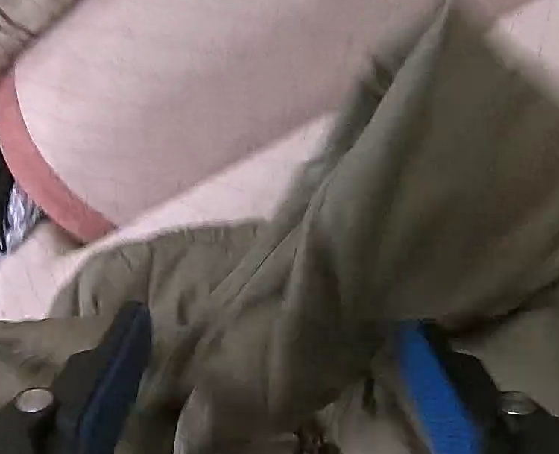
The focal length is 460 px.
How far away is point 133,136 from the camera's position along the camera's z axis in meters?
0.430

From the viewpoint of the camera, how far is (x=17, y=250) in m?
0.575

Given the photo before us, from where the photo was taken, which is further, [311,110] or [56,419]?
[311,110]

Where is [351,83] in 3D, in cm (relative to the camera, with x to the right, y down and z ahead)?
(6.5, -12.8, 39.3)

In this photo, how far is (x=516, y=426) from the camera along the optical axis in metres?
0.070

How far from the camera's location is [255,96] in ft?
1.324

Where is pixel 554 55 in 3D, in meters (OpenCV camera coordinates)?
(0.219, -0.130, 0.296)

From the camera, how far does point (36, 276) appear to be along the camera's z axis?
53.4 centimetres

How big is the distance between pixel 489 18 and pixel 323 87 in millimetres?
169

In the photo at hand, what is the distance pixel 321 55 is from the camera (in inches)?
14.88

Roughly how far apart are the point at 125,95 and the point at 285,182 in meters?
0.174

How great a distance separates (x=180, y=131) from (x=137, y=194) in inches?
3.77

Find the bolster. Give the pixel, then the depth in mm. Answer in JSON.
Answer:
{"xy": [281, 10], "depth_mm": 356}

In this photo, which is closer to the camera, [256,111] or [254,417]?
[254,417]

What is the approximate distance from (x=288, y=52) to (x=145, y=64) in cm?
13.2

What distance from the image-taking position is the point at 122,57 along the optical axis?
39.2cm

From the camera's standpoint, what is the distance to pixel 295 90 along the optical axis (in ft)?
1.312

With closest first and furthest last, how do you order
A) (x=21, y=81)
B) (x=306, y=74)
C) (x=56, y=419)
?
(x=56, y=419)
(x=306, y=74)
(x=21, y=81)
